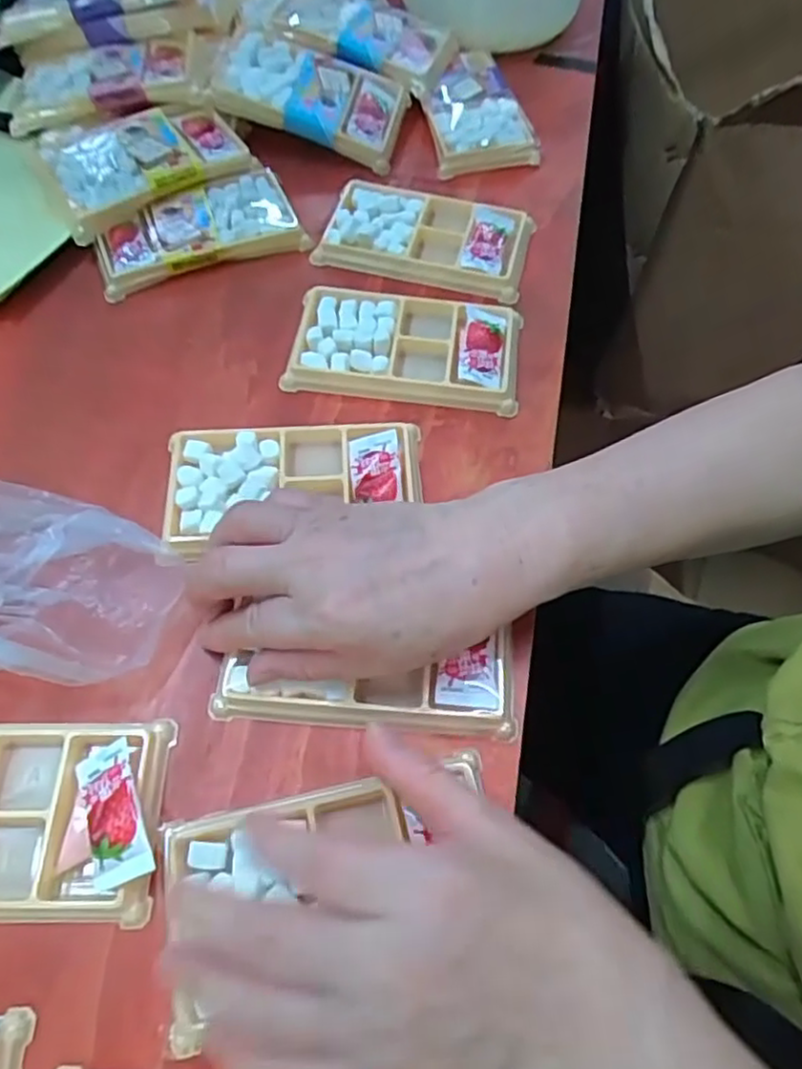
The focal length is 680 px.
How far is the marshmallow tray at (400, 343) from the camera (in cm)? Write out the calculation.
Edges: (295, 337), (517, 363)
True span ≈ 13.6 cm
Span in pixels = √((517 − 295)² + (363 − 337)²) = 224 px
Depth = focal length × true span ÷ span in pixels = 680 × 13.6 ÷ 224 = 41.3 cm
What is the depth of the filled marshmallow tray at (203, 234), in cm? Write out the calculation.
Edges: (97, 261), (293, 207)
True span ≈ 13.7 cm
Span in pixels = √((293 − 97)² + (261 − 207)²) = 203 px
Depth = focal length × true span ÷ span in pixels = 680 × 13.7 ÷ 203 = 45.9 cm
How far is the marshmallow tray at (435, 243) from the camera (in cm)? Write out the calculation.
Edges: (329, 219), (526, 258)
True span ≈ 13.6 cm
Span in pixels = √((526 − 329)² + (258 − 219)²) = 201 px
Depth = focal length × true span ÷ span in pixels = 680 × 13.6 ÷ 201 = 46.0 cm
